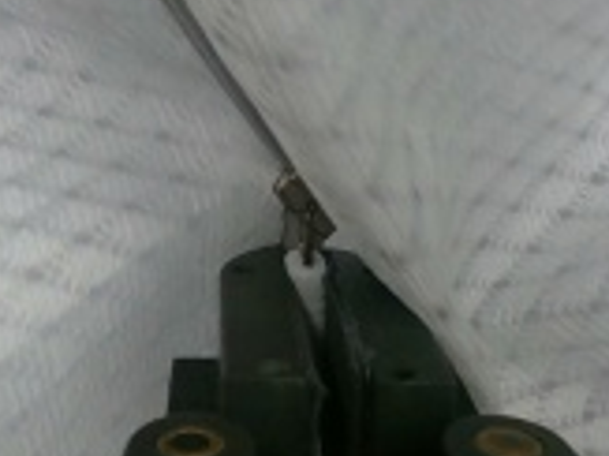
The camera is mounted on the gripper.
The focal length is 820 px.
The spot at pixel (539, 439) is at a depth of 7 centimeters.
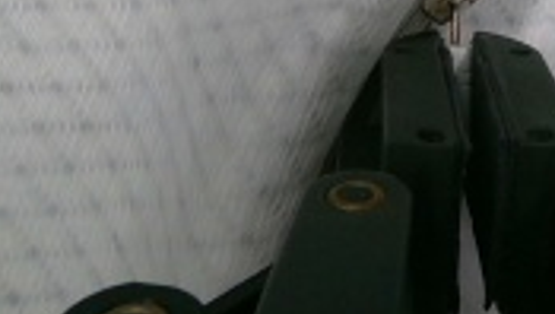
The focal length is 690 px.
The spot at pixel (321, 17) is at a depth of 11 centimeters.
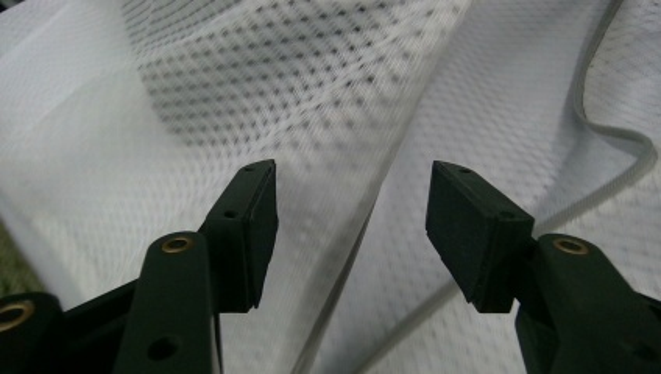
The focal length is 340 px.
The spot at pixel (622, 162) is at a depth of 16 centimeters.
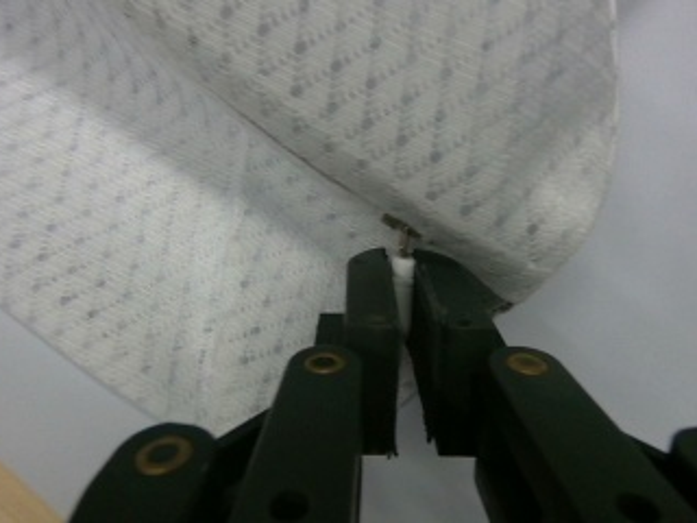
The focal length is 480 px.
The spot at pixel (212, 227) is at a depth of 11 centimeters.
